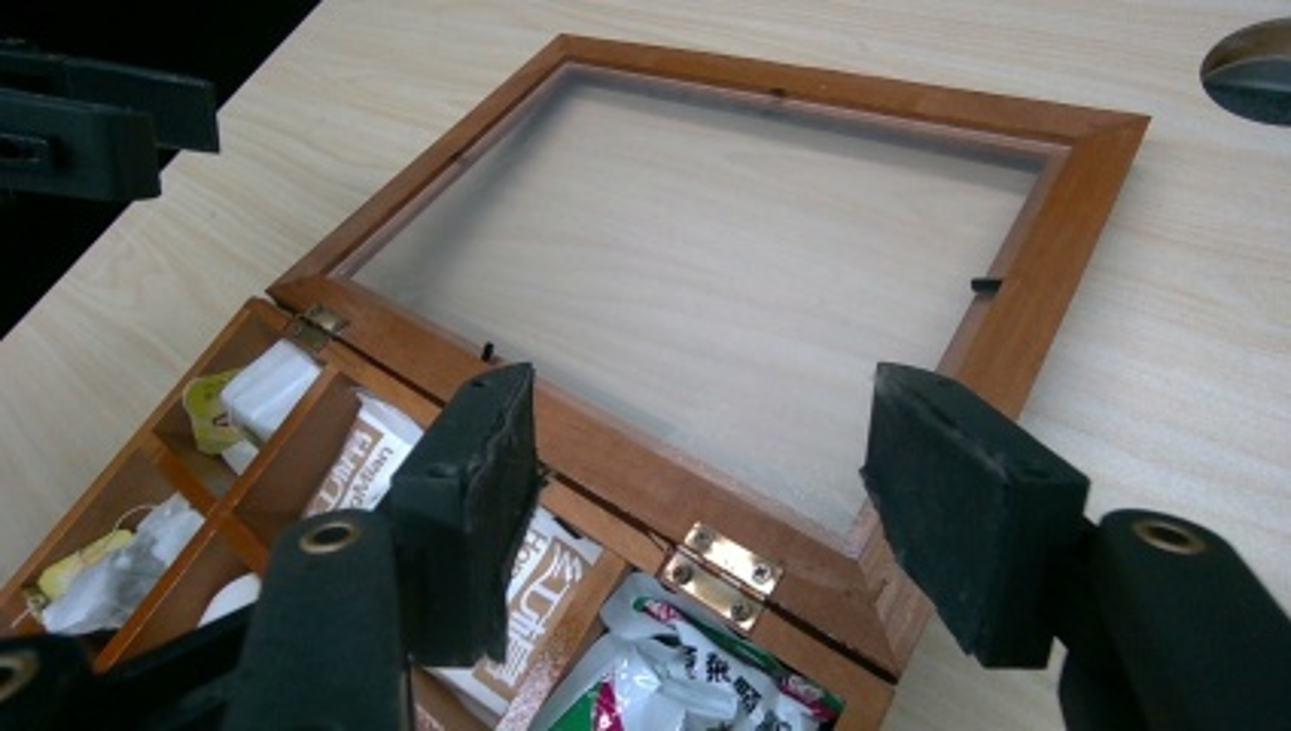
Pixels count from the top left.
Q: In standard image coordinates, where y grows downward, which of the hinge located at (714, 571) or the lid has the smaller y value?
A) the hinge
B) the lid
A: B
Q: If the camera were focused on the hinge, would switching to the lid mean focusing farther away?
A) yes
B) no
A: A
